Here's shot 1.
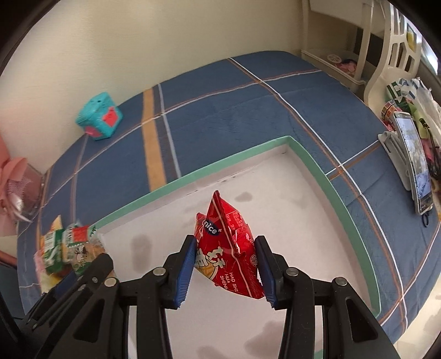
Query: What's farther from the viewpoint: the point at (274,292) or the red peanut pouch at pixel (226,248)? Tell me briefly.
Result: I'd go with the red peanut pouch at pixel (226,248).
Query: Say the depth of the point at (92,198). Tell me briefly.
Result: That's 23.1 cm.
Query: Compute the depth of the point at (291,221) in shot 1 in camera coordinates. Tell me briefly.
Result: The depth is 16.8 cm.
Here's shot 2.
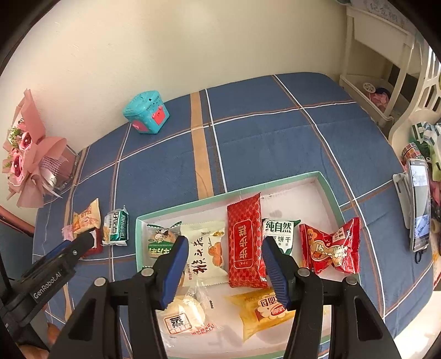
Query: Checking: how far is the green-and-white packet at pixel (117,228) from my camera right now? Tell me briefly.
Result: About 24.7 cm from the camera.
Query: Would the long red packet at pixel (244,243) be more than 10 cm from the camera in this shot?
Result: yes
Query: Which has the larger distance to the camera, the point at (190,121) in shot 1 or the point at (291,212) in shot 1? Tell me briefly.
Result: The point at (190,121) in shot 1 is more distant.
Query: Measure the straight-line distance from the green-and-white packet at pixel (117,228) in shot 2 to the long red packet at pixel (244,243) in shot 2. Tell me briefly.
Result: Roughly 21.3 cm in a straight line.
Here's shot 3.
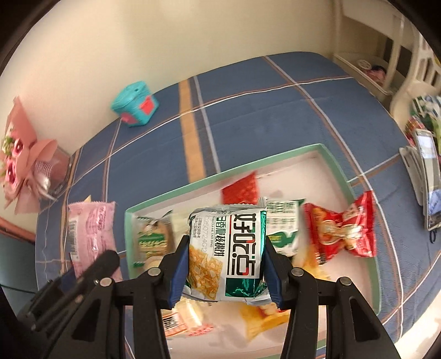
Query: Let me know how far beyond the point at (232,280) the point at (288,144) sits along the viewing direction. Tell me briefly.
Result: Depth difference is 13.3 cm.
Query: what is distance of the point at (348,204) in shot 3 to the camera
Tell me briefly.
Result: The depth is 16.1 cm.
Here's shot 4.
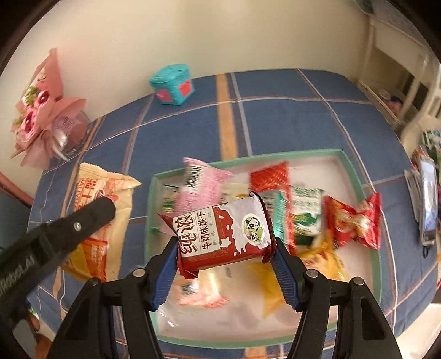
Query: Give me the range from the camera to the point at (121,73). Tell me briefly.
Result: The point at (121,73) sits about 33.0 cm away.
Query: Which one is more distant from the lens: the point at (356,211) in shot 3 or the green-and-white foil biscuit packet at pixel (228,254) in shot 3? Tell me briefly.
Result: The point at (356,211) in shot 3 is more distant.
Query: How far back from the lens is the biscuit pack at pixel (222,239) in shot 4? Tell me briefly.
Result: Close to 10.3 cm.
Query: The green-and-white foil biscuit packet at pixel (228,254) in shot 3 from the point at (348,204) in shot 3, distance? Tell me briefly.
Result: It's about 16.1 cm.
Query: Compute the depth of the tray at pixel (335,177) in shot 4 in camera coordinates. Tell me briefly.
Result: I'd say 21.6 cm.
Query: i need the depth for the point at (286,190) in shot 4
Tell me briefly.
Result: Roughly 18.3 cm from the viewpoint.
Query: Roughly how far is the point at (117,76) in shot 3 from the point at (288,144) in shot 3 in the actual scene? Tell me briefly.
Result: Somewhere around 44.1 cm.
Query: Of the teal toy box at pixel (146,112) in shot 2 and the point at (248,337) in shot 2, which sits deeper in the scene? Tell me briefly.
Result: The teal toy box at pixel (146,112) in shot 2, it's more distant.
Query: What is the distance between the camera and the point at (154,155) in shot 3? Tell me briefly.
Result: Approximately 28.2 cm.
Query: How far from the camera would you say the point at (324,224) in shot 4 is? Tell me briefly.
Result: It's about 18.5 cm away.
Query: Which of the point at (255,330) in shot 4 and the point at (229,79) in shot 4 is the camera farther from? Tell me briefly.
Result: The farther one is the point at (229,79) in shot 4.
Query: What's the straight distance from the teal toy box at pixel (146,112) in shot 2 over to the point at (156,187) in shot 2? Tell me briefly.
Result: 16.8 cm
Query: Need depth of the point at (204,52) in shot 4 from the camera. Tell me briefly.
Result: Roughly 32.8 cm from the viewpoint.
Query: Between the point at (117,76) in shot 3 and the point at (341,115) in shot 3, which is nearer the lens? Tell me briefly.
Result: It's the point at (341,115) in shot 3.
